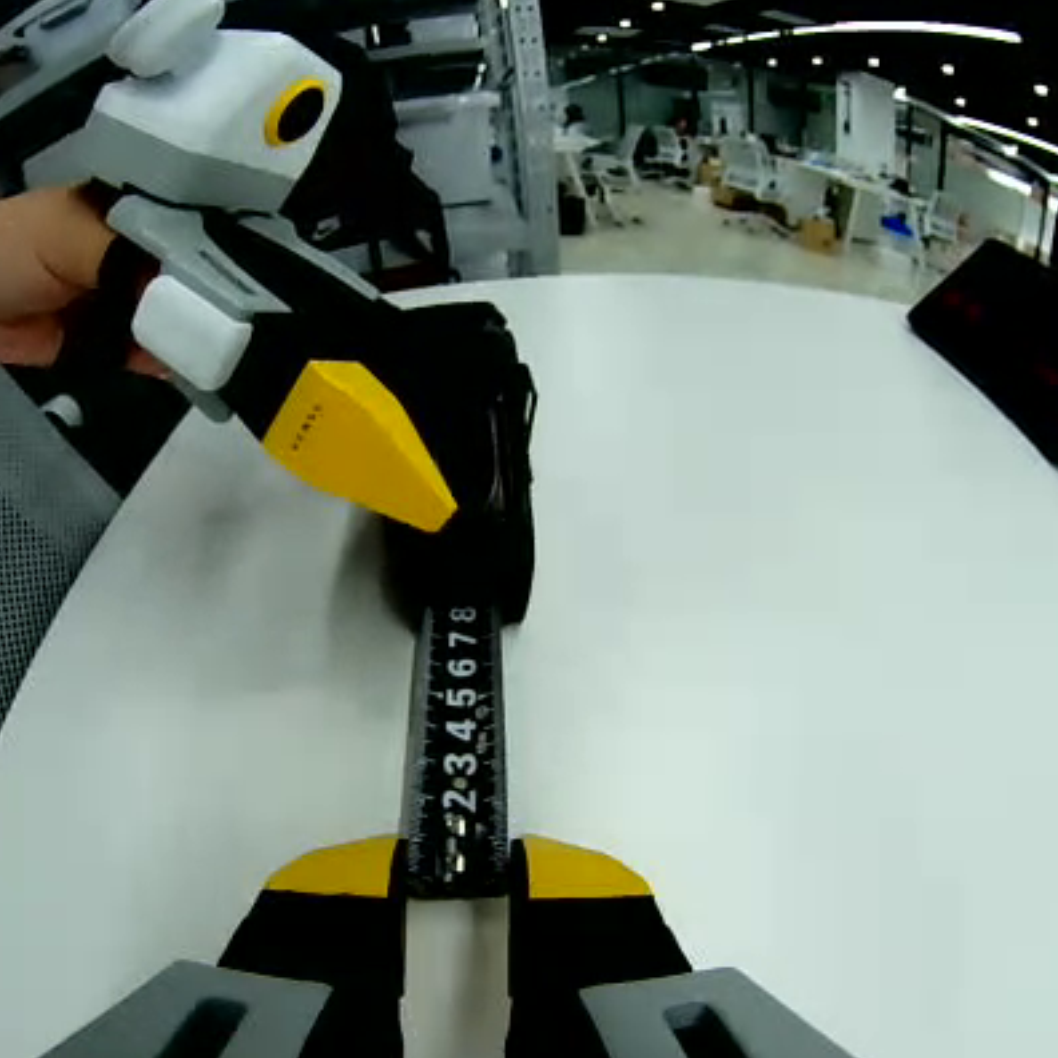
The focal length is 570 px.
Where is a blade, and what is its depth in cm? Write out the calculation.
Pixel: (458, 749)
Opposite edges: (410, 752), (503, 752)
Apparent size = 503 - 410 = 93 px
Real size ≈ 2.3 cm
Distance = focal length * real size / apparent size = 570 * 2.3 / 93 = 14.1 cm
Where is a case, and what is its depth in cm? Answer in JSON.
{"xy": [490, 519], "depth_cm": 17.2}
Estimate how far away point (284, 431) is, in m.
0.138
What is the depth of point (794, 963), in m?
0.094
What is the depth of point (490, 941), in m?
0.113
